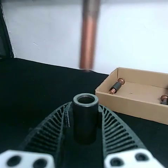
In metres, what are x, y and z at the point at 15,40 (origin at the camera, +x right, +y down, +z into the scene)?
(-0.207, -0.131, 0.489)

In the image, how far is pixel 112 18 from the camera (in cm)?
33.0

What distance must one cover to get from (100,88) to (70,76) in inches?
5.65

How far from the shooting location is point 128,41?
0.34 metres

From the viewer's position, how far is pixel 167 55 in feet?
1.02

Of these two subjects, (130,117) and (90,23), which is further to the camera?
(90,23)

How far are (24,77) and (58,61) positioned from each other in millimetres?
101

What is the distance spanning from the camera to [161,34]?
301 millimetres

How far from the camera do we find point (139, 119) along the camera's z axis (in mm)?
242

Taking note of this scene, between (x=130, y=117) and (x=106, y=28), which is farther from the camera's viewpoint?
(x=106, y=28)

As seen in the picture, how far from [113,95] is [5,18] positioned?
409 millimetres

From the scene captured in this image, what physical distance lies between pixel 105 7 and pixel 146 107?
222 millimetres

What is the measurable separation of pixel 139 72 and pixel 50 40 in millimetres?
251

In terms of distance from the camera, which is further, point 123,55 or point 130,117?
point 123,55

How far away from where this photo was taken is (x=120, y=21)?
326 millimetres

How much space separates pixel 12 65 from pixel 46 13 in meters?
0.21

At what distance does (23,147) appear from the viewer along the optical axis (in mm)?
69

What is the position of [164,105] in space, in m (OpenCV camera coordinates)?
(0.111, 0.030, 0.217)

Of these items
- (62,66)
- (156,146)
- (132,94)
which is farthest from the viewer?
(62,66)

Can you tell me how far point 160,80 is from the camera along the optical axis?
0.958 ft

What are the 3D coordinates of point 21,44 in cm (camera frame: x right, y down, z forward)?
(-18.8, -11.9, 48.4)

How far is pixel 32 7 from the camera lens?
41.0cm

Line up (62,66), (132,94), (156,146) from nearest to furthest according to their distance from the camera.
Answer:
1. (156,146)
2. (132,94)
3. (62,66)
